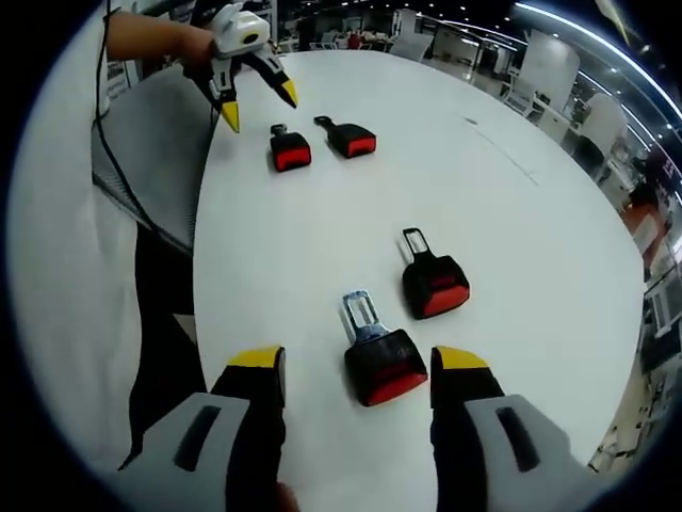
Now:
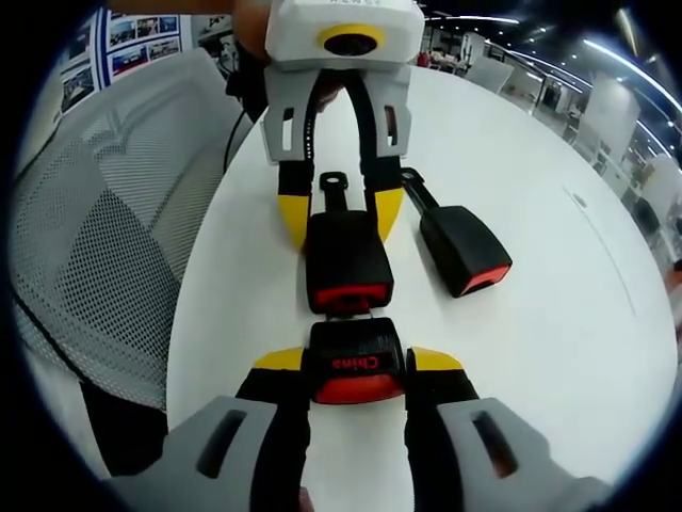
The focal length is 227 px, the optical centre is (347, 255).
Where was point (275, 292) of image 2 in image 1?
[253, 175]
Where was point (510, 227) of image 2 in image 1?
[389, 137]
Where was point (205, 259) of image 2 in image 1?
[211, 175]
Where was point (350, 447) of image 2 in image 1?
[295, 218]
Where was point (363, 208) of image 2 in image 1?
[294, 140]
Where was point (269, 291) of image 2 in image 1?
[250, 175]
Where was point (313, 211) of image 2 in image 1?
[267, 145]
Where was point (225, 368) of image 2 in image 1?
[231, 205]
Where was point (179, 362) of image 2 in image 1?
[203, 214]
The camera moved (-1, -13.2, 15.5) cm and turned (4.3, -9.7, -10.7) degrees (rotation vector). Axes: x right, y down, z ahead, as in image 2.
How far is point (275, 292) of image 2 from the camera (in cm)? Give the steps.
Same point in image 1: (253, 175)
Lens distortion: too large to triangulate
Depth by eye ≈ 14.8 cm
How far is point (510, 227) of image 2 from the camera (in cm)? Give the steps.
Same point in image 1: (389, 137)
Lens distortion: too large to triangulate
Depth by eye ≈ 20.4 cm
